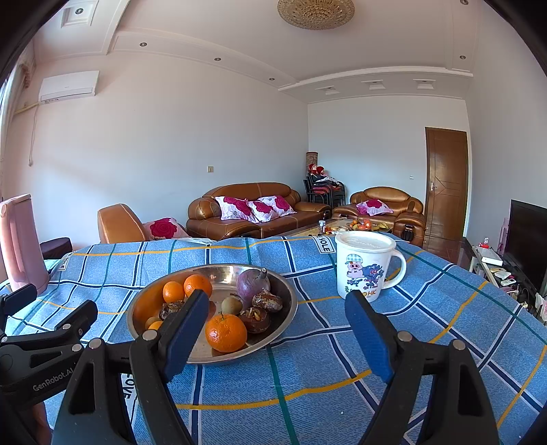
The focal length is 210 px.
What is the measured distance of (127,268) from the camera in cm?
34.5

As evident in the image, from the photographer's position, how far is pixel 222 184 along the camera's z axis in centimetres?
301.2

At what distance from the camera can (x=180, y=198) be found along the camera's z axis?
2.538 m

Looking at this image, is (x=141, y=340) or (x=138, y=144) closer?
(x=141, y=340)

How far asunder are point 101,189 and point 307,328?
2.567 m

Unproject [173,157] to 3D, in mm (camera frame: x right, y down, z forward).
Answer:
(-1323, -1006, 2363)

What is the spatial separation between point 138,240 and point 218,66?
3.020 m

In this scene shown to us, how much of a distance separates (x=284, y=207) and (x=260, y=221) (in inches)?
26.72

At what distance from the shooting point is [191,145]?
2.515 metres

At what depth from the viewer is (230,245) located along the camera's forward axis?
41.0 cm

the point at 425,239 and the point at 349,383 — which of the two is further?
the point at 425,239

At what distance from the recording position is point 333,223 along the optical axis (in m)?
2.227

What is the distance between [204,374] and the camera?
0.174 metres

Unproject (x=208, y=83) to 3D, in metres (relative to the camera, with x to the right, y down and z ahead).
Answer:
(-1.017, -2.288, 2.438)

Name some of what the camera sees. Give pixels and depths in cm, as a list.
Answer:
- white cartoon mug (364, 265): 27.9 cm
- purple fruit (253, 286): 29.7 cm

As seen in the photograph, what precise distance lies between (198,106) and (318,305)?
10.254ft

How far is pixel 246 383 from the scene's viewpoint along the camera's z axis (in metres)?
0.167
